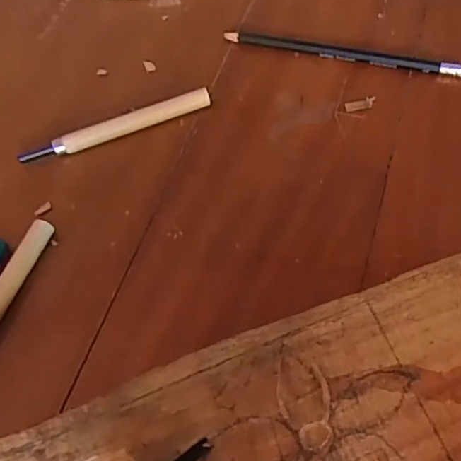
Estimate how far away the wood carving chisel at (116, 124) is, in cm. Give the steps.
Endpoints: (20, 161), (209, 96)
Actual span ≈ 13.4 cm
Apparent span = √((209 - 20)² + (161 - 96)²) = 200 px
Focal length ≈ 520 px
Distance = focal length × actual span / apparent span = 520 × 13.4 / 200 = 34.8 cm
